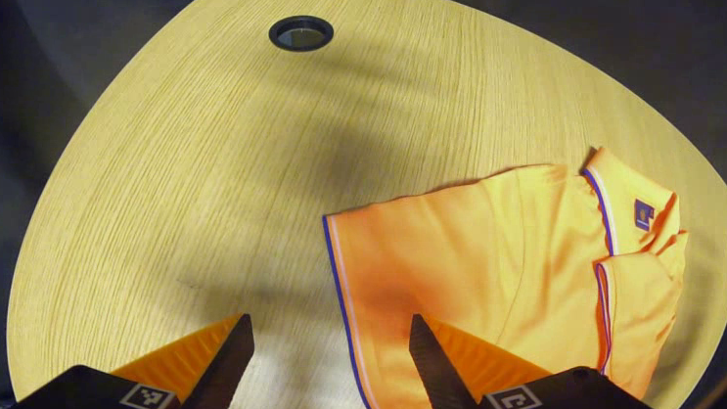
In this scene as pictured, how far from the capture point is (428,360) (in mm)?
121

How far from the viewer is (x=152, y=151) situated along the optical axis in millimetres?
182

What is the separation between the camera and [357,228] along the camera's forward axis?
0.186 meters

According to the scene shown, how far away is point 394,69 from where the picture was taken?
0.784 ft

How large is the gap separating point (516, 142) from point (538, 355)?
18.6cm

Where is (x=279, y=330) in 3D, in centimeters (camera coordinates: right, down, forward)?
(-4.6, 8.2, 16.0)

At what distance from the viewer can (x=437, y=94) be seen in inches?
9.31

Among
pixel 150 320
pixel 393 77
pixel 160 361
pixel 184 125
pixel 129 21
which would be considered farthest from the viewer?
pixel 129 21

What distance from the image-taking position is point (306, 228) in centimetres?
18.4

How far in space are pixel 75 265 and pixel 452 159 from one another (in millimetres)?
284

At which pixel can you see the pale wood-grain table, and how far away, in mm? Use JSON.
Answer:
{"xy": [174, 177], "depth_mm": 180}

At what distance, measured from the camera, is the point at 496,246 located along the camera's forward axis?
7.67 inches

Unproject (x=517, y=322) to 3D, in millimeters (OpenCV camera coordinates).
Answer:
(104, 89, 178)

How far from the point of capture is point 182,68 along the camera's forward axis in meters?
0.209

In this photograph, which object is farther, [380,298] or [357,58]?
[357,58]

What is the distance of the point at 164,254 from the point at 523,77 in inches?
13.97

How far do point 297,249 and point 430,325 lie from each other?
3.49 inches

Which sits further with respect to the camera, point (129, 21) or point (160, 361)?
point (129, 21)

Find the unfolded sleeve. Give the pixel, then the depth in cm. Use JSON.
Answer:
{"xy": [410, 266], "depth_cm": 18.2}
